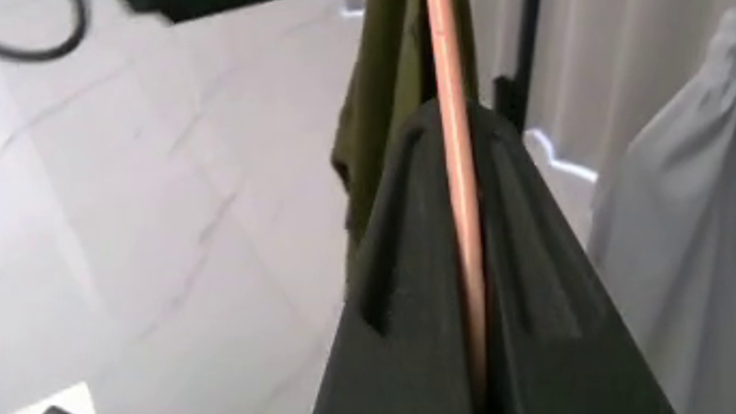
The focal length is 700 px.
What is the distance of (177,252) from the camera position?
168.5cm

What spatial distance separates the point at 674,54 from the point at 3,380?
1.489 metres

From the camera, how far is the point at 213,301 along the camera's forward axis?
1578 millimetres

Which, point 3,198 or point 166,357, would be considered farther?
point 3,198

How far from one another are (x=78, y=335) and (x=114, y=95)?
0.936m

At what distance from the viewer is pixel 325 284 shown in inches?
63.29

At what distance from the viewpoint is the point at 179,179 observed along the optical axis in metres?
1.889

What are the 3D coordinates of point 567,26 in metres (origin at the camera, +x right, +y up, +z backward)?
(0.469, 0.424, -1.577)

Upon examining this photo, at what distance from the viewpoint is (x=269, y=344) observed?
1.487 m

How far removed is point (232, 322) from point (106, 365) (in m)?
0.262

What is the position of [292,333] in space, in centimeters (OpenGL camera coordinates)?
(-15.7, -26.4, -150.9)

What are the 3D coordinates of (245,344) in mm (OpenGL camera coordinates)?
(-252, -282, -1488)

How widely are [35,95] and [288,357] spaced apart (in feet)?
4.333

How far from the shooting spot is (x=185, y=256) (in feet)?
5.508

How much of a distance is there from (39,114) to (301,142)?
2.705 feet

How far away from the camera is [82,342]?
149.9 centimetres

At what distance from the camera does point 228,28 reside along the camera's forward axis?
2.469 metres

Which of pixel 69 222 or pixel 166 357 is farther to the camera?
pixel 69 222

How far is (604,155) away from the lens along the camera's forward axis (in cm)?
163.9

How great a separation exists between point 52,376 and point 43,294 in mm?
231
